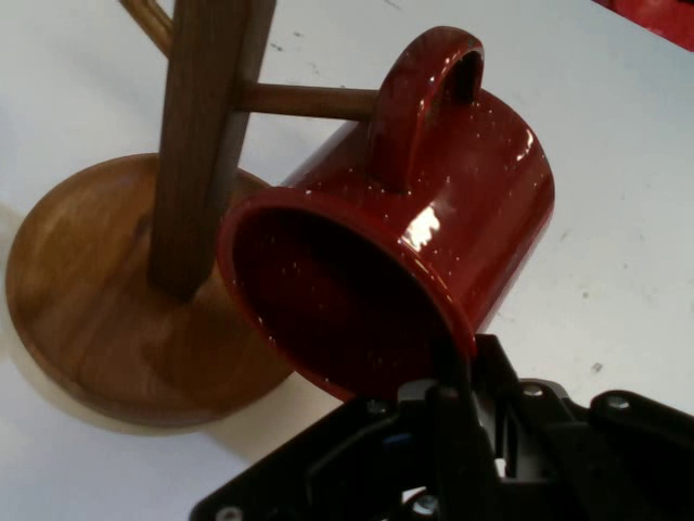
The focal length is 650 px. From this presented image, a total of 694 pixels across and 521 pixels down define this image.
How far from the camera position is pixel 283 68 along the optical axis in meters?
0.446

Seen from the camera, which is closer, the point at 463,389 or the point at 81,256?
the point at 463,389

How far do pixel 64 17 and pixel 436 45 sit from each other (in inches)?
13.11

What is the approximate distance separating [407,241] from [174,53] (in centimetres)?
9.3

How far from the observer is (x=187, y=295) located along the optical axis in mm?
295

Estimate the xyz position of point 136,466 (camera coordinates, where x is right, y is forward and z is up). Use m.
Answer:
(-0.087, 0.272, -0.085)

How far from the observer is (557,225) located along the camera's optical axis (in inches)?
16.98

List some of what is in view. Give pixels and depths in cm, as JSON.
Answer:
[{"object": "red mug", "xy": [434, 251], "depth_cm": 16.4}, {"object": "mug tree", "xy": [206, 142], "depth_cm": 21.5}]

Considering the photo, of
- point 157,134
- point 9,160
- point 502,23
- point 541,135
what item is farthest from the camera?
point 502,23

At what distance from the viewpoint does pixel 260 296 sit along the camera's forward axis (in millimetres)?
218

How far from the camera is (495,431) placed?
0.150 m

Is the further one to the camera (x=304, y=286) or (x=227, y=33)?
(x=304, y=286)

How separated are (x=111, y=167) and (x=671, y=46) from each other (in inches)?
21.17

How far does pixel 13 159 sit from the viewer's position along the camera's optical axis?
1.121ft

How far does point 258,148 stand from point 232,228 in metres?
0.216

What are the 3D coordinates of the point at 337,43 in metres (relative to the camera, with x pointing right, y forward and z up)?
(-0.007, 0.480, 0.157)

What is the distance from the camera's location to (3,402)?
27.2 centimetres

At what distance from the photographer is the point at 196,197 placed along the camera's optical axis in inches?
9.37
